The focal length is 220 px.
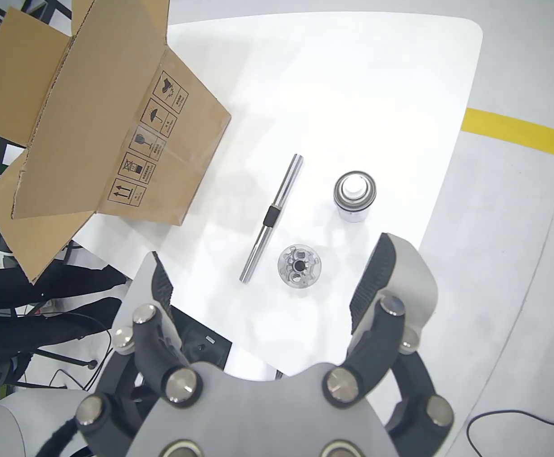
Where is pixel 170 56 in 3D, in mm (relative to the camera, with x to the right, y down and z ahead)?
(-136, -220, 260)

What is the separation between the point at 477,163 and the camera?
78.4 cm

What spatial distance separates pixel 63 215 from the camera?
0.288 m

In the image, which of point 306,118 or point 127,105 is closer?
point 127,105

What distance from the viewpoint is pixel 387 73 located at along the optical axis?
0.319m

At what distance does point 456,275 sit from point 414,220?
27.13 inches

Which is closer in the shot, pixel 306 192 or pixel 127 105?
pixel 127 105

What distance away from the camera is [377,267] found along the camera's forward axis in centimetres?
9.3

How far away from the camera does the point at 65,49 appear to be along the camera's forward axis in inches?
14.23

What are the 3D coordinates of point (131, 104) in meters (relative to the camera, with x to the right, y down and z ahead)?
(-0.175, -0.148, 0.246)

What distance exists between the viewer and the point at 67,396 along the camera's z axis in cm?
40.2

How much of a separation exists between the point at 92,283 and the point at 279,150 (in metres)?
1.228

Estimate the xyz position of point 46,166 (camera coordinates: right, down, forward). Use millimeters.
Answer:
(-218, -58, 188)

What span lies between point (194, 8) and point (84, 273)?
6.063 ft

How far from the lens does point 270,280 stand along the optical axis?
0.359 meters

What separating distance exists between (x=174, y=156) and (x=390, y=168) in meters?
0.333

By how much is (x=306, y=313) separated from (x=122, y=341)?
29.3 cm

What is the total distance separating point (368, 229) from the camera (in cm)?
31.4

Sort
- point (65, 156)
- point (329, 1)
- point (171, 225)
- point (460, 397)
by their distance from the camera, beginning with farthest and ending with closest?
point (329, 1) → point (460, 397) → point (171, 225) → point (65, 156)

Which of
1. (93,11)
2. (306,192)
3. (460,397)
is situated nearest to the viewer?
(93,11)

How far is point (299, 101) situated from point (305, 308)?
1.128 ft

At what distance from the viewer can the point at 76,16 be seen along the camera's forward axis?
1.082ft

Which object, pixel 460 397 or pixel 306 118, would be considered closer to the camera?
pixel 306 118
